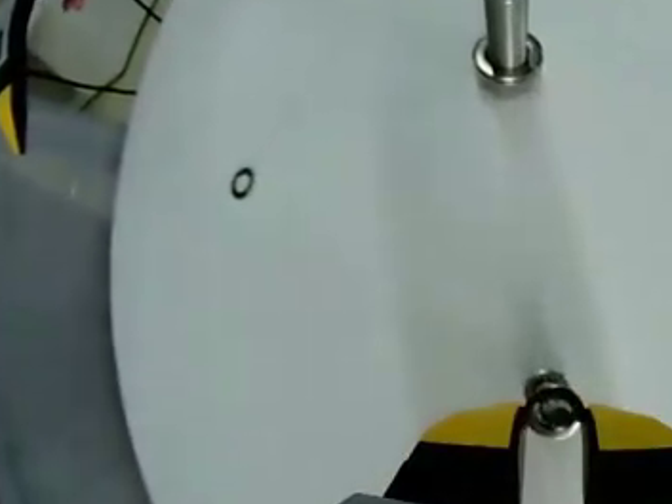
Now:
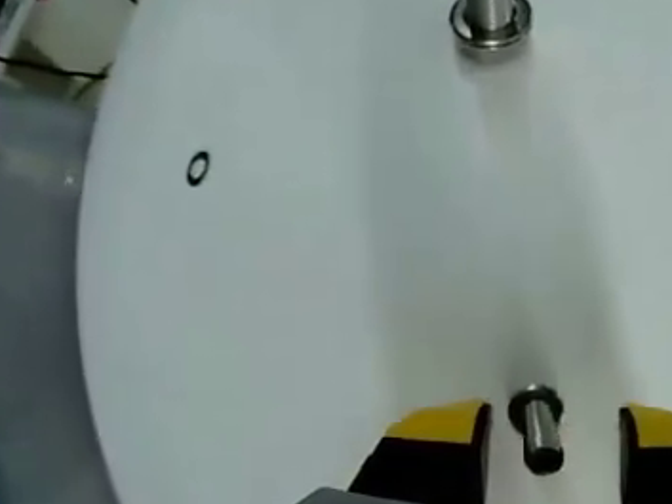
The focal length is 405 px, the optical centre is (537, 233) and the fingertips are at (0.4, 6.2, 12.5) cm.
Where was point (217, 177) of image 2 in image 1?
[259, 193]
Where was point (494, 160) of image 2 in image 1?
[511, 181]
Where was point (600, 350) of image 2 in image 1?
[601, 355]
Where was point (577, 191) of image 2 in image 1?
[580, 207]
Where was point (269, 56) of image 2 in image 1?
[303, 82]
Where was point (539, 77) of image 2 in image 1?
[548, 105]
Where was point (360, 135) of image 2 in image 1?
[394, 158]
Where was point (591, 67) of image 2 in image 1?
[592, 96]
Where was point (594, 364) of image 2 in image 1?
[596, 367]
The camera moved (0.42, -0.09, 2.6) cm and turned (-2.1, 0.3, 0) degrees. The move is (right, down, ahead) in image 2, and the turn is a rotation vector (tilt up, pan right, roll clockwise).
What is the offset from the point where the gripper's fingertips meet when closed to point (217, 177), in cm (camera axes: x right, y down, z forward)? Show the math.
In image 1: (259, 193)
Lens distortion: too large to triangulate
Estimated depth ≈ 15.4 cm
Right of the camera ≈ -16.0 cm
Down from the camera ≈ -2.8 cm
Offset = (right, down, depth) − fingertips = (-16.0, -2.8, 15.4) − (0.4, 6.2, 12.5) = (-16.4, -9.0, 2.9) cm
Would the fingertips close on that exact spot? no
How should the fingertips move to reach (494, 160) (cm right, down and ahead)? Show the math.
In image 1: (511, 181)
Lens distortion: small
Corrected for the turn = (511, 181) rotated by (2.1, -0.3, 0) degrees = (509, 166)
Shift in x = 509 − 494 = 15 px
Pixels from centre = 509 − 537 = -28 px
Depth = (focal length × move right − pixels from centre × move ahead) / shift = (405 × 0.42 − (-28) × 2.6) / 15 = (170.1 − (-72.8)) / 15 = 242.9 / 15 = 16.2 cm
Right of the camera = (x − centre x) × depth / focal length = (494 − 537) × 16.2 / 405 = -1.7 cm
Down from the camera = (y − centre y) × depth / focal length = (160 − 233) × 16.2 / 405 = -2.9 cm
Offset = (right, down, depth) − fingertips = (-1.7, -2.9, 16.2) − (0.4, 6.2, 12.5) = (-2.1, -9.1, 3.7) cm
Would the fingertips close on that exact spot? no
